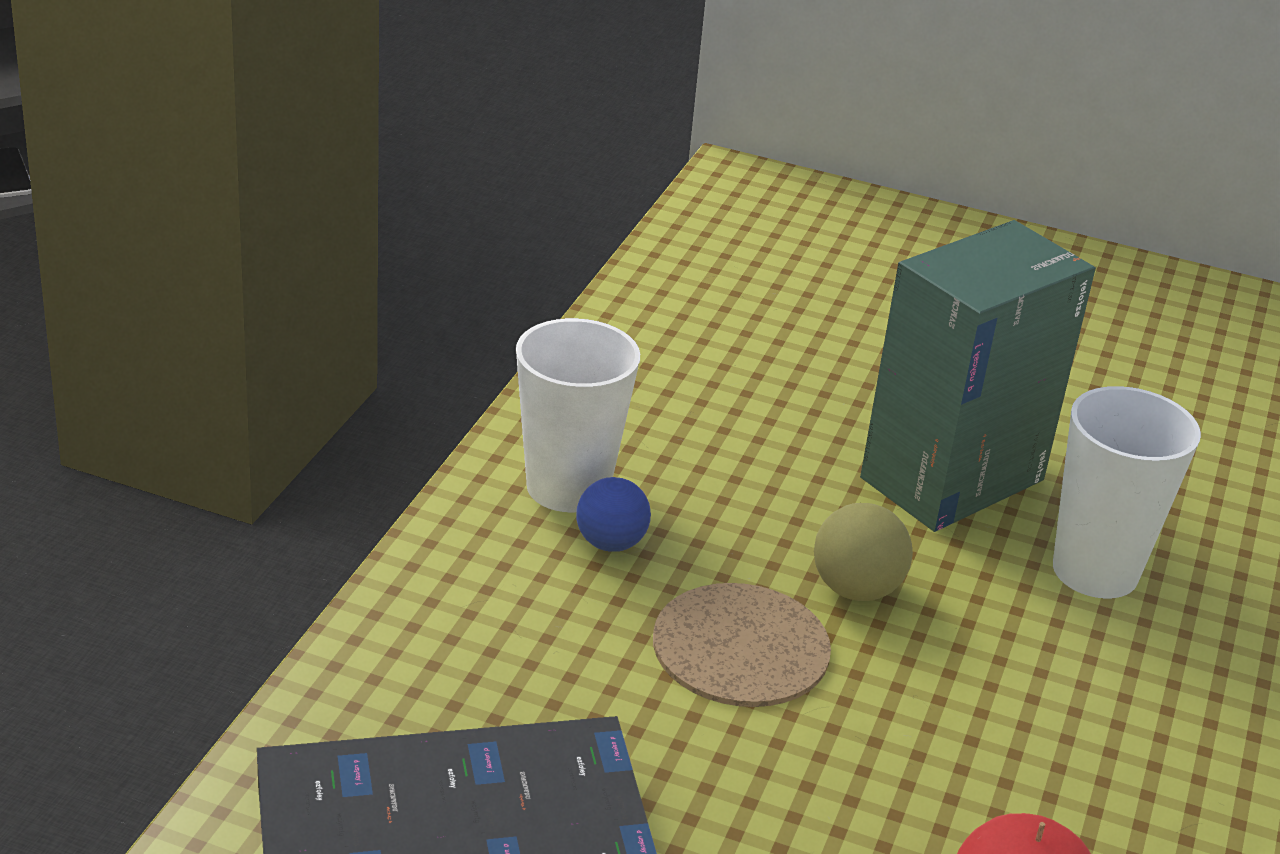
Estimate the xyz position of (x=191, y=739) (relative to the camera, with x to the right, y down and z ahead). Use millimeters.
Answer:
(-477, 332, 2121)

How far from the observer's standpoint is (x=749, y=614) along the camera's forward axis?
1.11 metres

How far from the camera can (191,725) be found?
213.8 cm

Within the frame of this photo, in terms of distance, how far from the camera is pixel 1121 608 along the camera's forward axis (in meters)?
1.15

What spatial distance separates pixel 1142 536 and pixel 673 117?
7.836 feet

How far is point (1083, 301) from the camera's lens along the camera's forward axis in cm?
116.5

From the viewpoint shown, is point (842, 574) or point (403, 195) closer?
point (842, 574)

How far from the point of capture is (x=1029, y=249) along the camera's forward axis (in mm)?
1165

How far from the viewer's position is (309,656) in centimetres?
105.9

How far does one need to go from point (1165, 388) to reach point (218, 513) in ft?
4.58

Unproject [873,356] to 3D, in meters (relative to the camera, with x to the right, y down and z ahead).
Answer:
(0.158, -0.048, 1.346)

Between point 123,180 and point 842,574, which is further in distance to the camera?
point 123,180

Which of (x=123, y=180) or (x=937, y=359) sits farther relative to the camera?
(x=123, y=180)

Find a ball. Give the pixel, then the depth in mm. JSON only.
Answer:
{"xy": [613, 514], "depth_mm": 1124}

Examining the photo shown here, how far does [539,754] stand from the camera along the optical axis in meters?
0.97

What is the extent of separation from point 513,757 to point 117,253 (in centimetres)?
144.8

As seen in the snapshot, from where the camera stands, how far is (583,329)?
117.3 centimetres

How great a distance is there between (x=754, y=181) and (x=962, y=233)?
0.17 meters
